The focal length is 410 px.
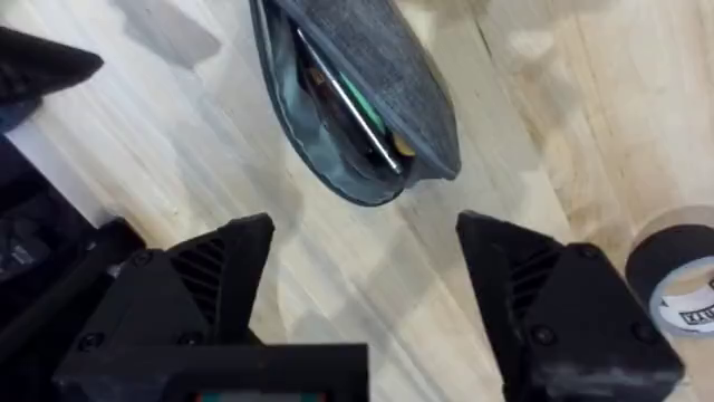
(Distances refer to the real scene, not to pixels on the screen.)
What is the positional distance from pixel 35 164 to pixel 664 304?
0.654 metres

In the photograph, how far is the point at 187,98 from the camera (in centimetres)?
37.5

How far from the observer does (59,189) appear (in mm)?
439

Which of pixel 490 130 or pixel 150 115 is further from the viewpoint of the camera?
pixel 150 115

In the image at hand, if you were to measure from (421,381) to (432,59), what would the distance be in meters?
0.387

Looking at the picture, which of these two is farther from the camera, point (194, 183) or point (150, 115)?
point (194, 183)

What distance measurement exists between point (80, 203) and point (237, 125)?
213 mm

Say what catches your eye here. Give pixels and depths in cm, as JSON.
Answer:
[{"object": "bag", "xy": [368, 95], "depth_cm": 26.8}]

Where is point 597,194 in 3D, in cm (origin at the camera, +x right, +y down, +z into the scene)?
(21.4, 0.0, 37.0)

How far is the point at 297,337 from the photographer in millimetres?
501

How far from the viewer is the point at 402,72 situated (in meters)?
0.285

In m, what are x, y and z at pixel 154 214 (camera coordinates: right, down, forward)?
(-0.224, 0.021, 0.440)

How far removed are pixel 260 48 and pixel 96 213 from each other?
313mm

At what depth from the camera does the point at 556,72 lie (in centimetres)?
32.8

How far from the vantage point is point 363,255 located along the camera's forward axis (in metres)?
0.432

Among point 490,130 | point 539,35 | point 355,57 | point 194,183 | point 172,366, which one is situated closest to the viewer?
point 172,366

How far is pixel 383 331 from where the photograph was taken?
47.9 cm

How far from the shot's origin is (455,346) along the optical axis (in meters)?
0.476
